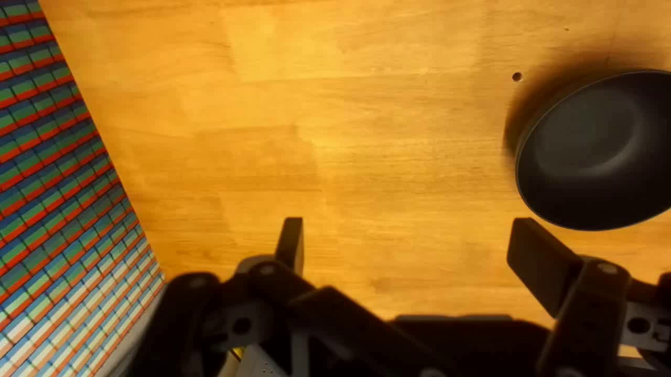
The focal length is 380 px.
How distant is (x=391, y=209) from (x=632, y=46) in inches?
12.04

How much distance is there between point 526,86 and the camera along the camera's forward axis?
40.6cm

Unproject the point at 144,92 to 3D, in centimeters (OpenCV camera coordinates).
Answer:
(-24.0, -12.2, 47.9)

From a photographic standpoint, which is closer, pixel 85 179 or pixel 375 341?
pixel 375 341

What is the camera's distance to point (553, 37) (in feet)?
1.24

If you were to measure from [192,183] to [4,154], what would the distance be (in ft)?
1.22

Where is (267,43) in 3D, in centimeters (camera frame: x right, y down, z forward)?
(-7.8, -16.1, 42.3)

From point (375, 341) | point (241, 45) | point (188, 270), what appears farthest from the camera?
point (188, 270)

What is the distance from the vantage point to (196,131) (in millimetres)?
498

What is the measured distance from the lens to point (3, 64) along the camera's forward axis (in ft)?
2.07

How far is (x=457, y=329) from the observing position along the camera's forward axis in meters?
0.09

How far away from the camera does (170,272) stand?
0.66 metres

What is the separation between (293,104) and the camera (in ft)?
1.50

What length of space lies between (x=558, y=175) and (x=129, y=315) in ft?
3.19

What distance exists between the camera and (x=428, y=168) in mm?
477

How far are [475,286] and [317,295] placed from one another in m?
0.53

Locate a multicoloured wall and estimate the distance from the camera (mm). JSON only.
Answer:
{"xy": [58, 209], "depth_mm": 756}
